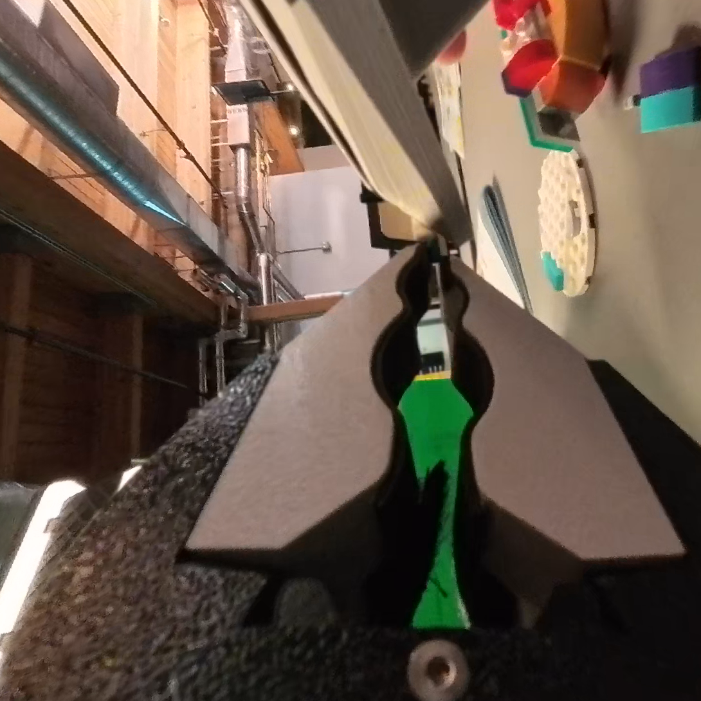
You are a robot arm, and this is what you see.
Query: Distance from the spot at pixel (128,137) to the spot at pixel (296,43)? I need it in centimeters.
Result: Roughly 407 cm.
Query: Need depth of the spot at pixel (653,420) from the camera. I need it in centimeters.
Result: I'd estimate 8 cm.
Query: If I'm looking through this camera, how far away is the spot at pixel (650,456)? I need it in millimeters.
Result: I'd say 72 mm.
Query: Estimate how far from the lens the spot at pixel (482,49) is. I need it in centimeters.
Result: Maybe 34 cm.
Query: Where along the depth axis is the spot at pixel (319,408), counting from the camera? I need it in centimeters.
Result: Somewhere near 9 cm.
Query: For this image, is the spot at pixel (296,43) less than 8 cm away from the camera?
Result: No
